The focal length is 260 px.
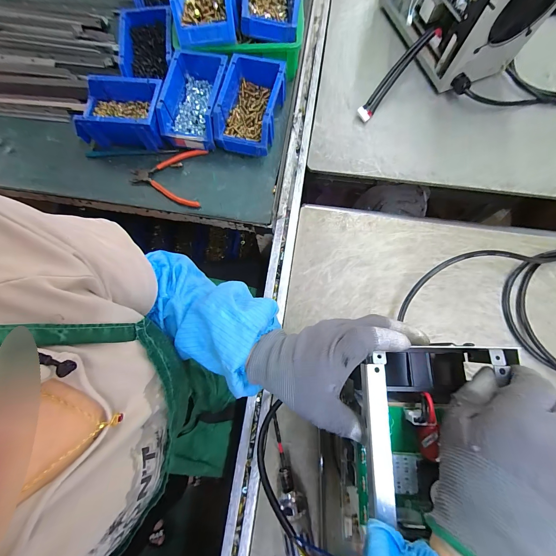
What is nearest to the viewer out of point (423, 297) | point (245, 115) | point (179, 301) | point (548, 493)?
point (548, 493)

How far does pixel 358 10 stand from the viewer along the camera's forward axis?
61.7cm

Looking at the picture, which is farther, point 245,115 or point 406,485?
point 245,115

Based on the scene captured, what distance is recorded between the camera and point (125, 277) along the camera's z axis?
0.251 meters

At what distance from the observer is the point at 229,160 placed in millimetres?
515

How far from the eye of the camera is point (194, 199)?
49.3 centimetres

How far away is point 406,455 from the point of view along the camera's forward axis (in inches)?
9.28

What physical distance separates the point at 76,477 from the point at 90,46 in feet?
2.612

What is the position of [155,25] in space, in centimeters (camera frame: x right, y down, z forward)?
(-24.6, -50.7, 52.8)

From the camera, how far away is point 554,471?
149 millimetres

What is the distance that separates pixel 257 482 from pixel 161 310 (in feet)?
1.037

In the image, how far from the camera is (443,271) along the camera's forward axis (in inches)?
18.55

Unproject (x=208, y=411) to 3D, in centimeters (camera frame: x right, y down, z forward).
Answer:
(-12.8, 24.4, 48.2)

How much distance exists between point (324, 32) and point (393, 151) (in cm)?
34.2

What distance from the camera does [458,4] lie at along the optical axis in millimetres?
472

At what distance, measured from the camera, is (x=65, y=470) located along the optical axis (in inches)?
6.80

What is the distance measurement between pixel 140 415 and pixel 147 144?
479 millimetres

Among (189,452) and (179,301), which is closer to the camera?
(179,301)

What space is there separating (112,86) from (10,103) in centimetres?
24.9

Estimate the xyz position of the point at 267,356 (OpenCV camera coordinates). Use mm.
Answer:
(-11, 77, 257)

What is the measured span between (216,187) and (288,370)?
1.280 ft

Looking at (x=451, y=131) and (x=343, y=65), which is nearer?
(x=451, y=131)

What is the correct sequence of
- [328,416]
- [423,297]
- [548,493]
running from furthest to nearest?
[423,297] → [328,416] → [548,493]
